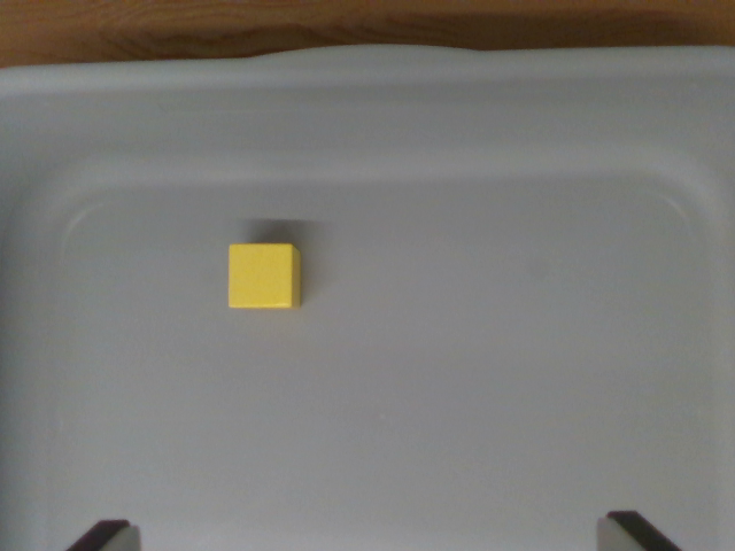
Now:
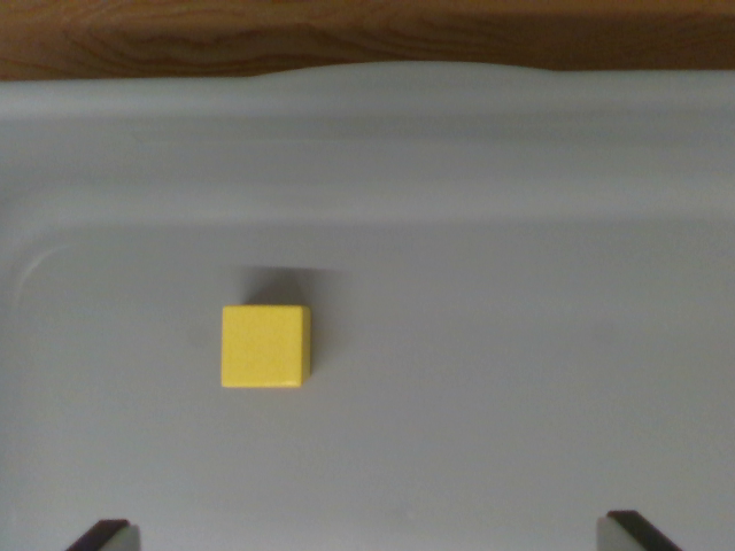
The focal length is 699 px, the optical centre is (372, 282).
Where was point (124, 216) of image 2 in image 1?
[150, 179]
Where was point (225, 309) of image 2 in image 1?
[231, 246]
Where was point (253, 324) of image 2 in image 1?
[253, 257]
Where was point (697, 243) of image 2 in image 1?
[613, 195]
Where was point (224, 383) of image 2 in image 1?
[230, 305]
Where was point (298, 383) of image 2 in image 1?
[289, 305]
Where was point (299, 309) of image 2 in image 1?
[290, 246]
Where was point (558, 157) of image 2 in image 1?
[494, 123]
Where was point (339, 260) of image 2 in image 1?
[323, 212]
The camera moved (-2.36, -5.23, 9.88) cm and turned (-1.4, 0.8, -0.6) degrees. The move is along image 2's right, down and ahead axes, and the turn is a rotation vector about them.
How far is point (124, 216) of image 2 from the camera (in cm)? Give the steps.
In image 1: (150, 179)
Lens distortion: small
Without the rotation = (150, 179) rotated by (1.4, -0.8, 0.6) degrees = (139, 159)
Disparity in y = 159 - 216 = -57 px
Pixels from centre = 159 - 282 = -123 px
Depth = (focal length * move down - pixels from centre * move ahead) / disparity = (699 * (-5.23) - (-123) * 9.88) / (-57) = (-3655.77 - (-1215.24)) / (-57) = -2440.53 / (-57) = 42.8 cm
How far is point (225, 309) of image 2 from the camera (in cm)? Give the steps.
In image 1: (231, 246)
Lens distortion: small
Without the rotation = (231, 246) rotated by (1.4, -0.8, 0.6) degrees = (221, 227)
Disparity in y = 227 - 309 = -82 px
Pixels from centre = 227 - 282 = -55 px
Depth = (focal length * move down - pixels from centre * move ahead) / disparity = (699 * (-5.23) - (-55) * 9.88) / (-82) = (-3655.77 - (-543.4)) / (-82) = -3112.37 / (-82) = 38.0 cm
